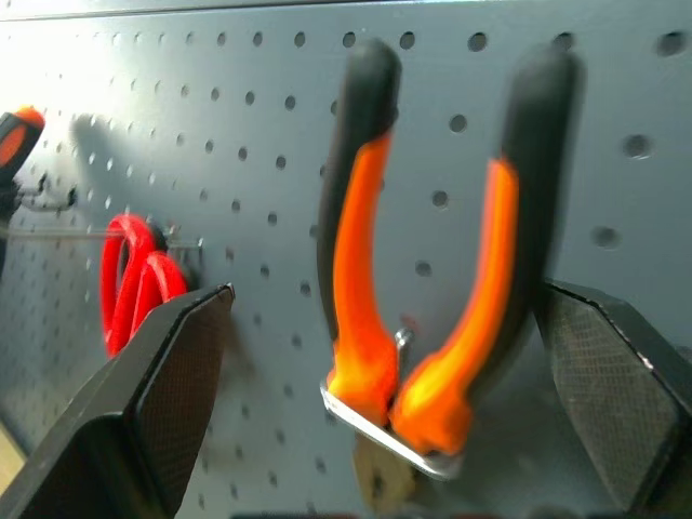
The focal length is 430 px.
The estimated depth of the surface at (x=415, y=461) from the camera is 0.114 meters.
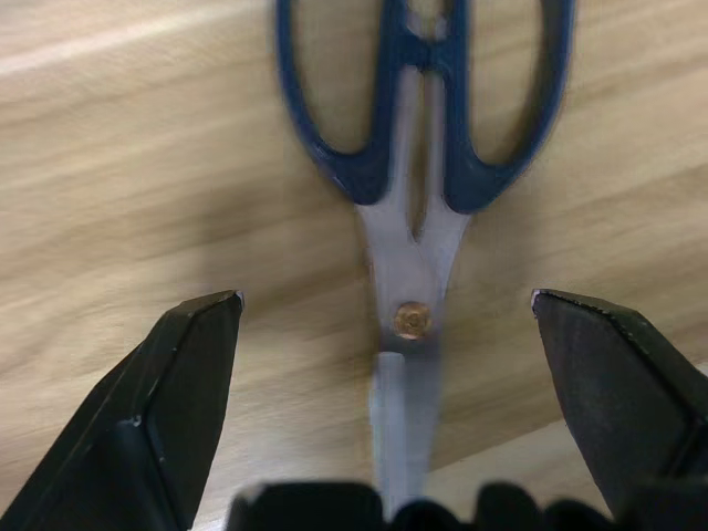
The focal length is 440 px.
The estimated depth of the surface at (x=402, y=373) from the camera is 0.122 meters.
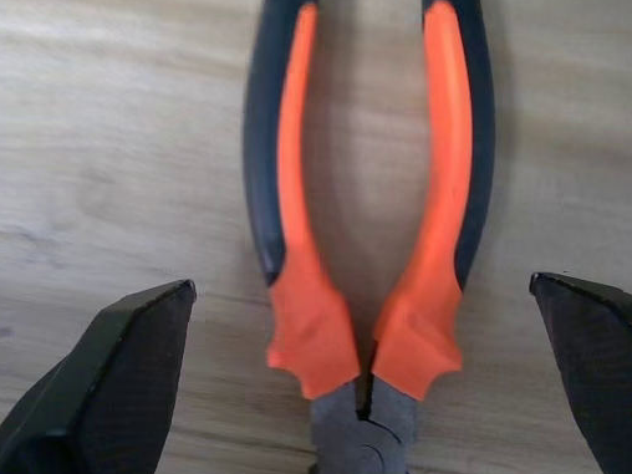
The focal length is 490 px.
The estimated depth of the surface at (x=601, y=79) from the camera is 0.126 meters.
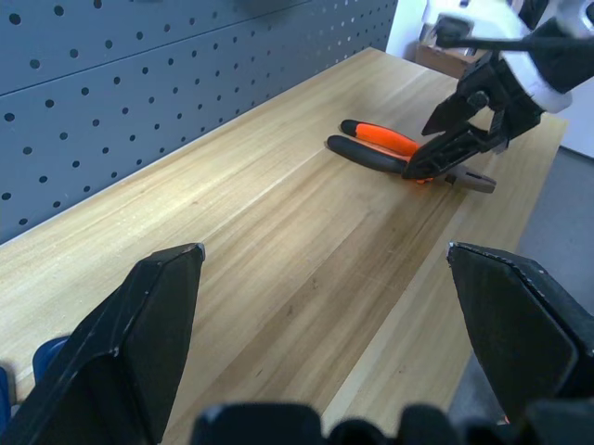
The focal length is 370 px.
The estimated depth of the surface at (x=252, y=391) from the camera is 0.203 meters.
